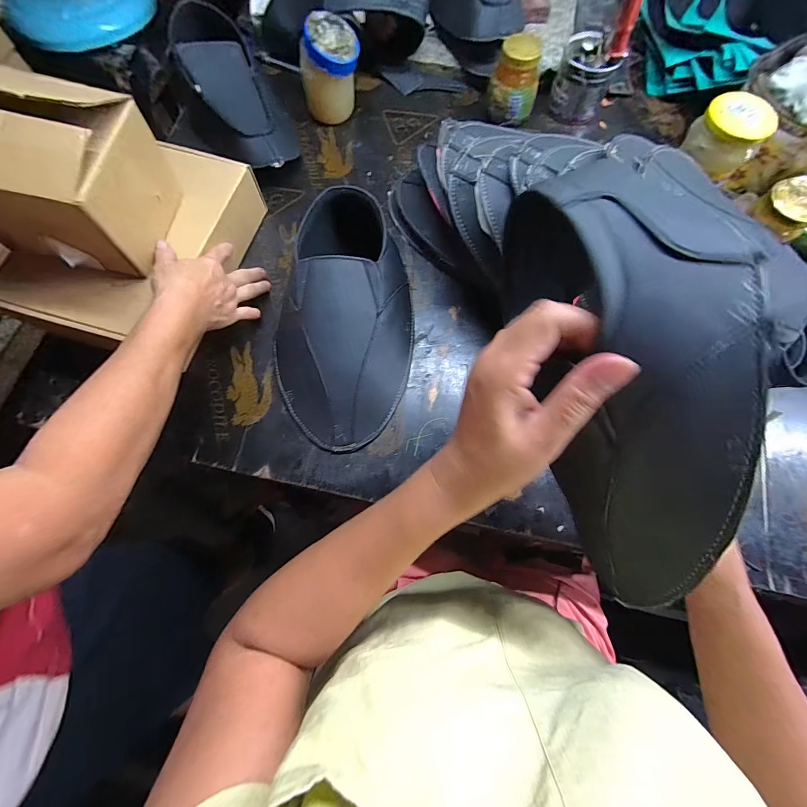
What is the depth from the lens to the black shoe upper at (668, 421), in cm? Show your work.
Opposite edges: (625, 205), (625, 605)
True size across the view: about 25.1 cm
Size in pixels = 605 - 205 = 400 px
Focal length: about 350 px
Depth = focal length * true size / size in pixels = 350 * 25.1 / 400 = 22.0 cm
